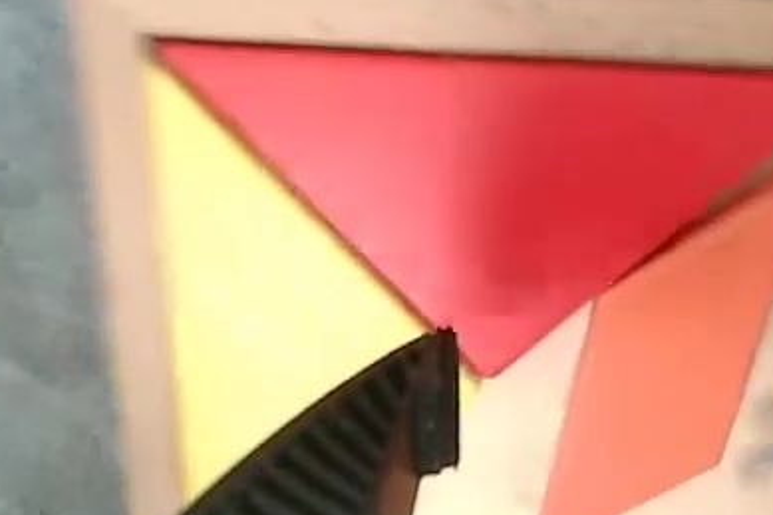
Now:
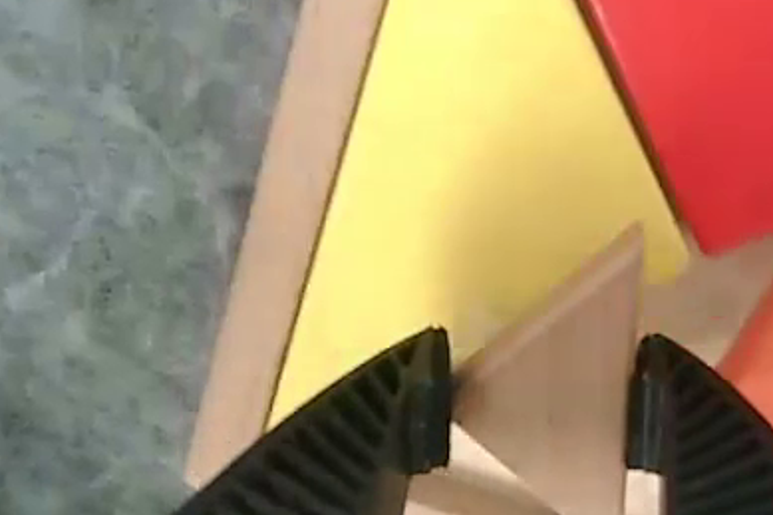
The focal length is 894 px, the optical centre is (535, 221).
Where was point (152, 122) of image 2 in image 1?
[33, 371]
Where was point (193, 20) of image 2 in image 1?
[35, 288]
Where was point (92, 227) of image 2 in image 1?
[16, 465]
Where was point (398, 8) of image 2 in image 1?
[175, 242]
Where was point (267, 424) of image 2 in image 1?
out of view
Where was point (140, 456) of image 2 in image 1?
out of view
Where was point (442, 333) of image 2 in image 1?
on the gripper
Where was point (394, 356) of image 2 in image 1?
on the gripper
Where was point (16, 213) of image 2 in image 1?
out of view
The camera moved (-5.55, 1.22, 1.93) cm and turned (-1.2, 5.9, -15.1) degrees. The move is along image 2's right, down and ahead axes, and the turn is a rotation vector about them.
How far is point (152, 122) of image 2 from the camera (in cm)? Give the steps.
Match in image 1: (33, 371)
Lens distortion: small
Corrected for the turn = (33, 371) rotated by (1.2, -5.9, 15.1) degrees = (-115, 204)
Disparity in x = -115 − 152 = -267 px
Pixels from centre = -115 − 535 = -650 px
Depth = (focal length × move right − pixels from centre × move ahead) ÷ disparity = (894 × (-5.55) − (-650) × 1.93) ÷ (-267) = (-4961.7 − (-1254.5)) ÷ (-267) = -3707.2 ÷ (-267) = 13.9 cm
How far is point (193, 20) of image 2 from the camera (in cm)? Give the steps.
Match in image 1: (35, 288)
Lens distortion: small
Corrected for the turn = (35, 288) rotated by (1.2, -5.9, 15.1) degrees = (-91, 119)
Disparity in x = -91 − 193 = -284 px
Pixels from centre = -91 − 535 = -626 px
Depth = (focal length × move right − pixels from centre × move ahead) ÷ disparity = (894 × (-5.55) − (-626) × 1.93) ÷ (-284) = (-4961.7 − (-1208.18)) ÷ (-284) = -3753.52 ÷ (-284) = 13.2 cm
